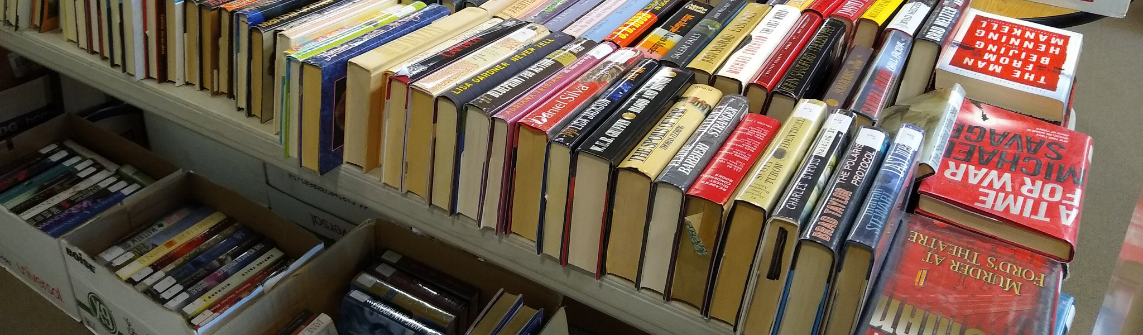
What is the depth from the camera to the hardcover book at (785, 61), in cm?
112.6
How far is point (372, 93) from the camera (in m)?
1.06
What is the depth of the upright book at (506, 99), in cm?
97.1
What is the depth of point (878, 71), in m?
1.08
